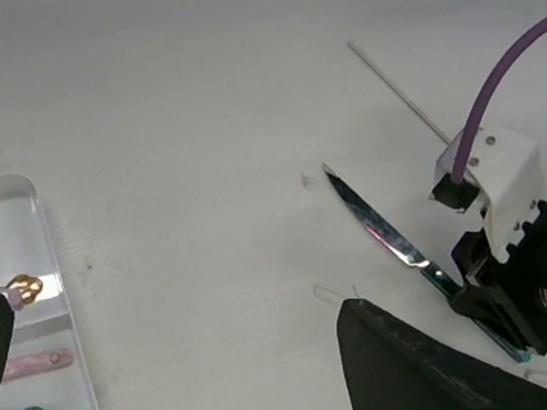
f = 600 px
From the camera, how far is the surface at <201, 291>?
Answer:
44.3 centimetres
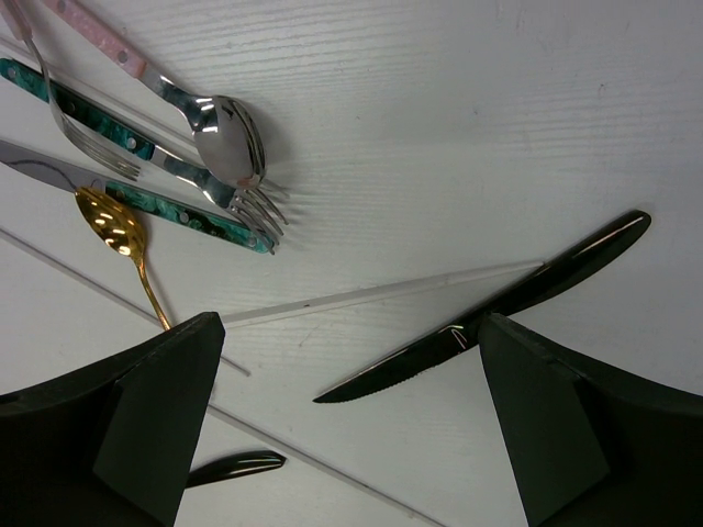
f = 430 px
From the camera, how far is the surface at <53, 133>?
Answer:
27.7 centimetres
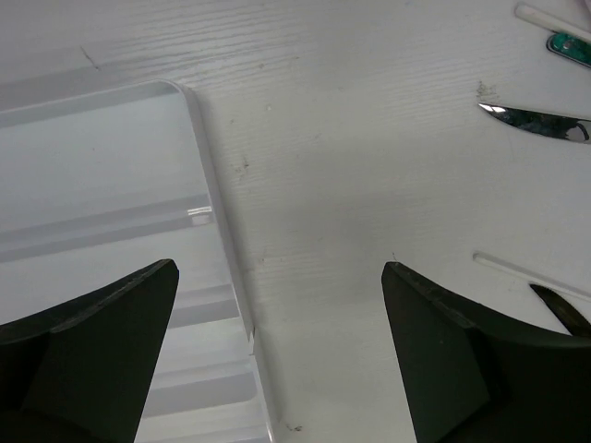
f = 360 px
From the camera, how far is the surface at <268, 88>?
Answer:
26.6 centimetres
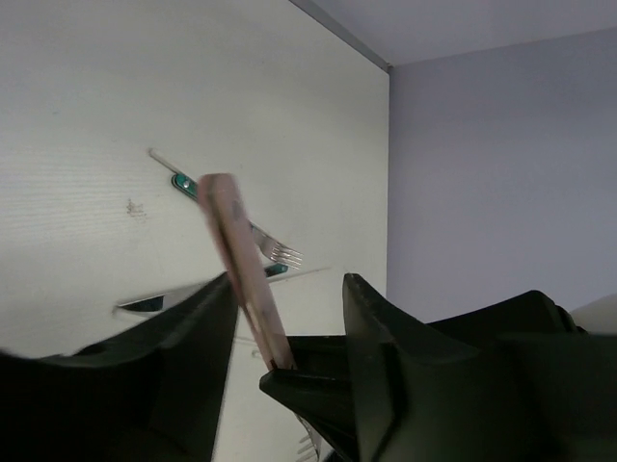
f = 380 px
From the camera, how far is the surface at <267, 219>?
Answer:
46.6 centimetres
